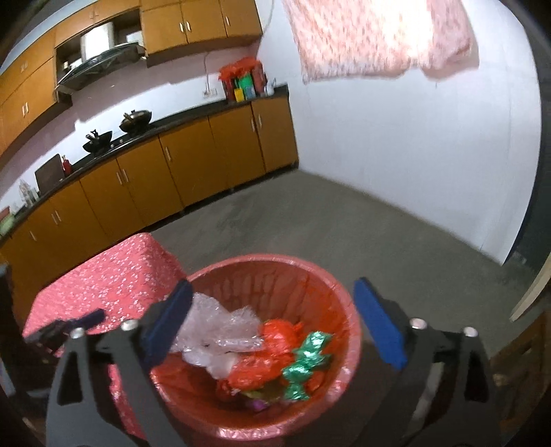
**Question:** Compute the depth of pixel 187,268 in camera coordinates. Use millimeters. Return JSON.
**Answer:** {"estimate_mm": 1151}

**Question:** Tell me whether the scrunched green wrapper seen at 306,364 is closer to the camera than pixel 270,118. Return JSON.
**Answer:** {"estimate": true}

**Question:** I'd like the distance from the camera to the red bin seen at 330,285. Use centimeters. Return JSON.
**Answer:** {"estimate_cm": 26.5}

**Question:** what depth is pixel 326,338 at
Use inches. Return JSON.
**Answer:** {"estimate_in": 9.3}

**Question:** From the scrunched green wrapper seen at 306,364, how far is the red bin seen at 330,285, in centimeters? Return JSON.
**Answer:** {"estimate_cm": 11.1}

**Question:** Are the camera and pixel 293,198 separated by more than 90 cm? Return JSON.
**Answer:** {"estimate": true}

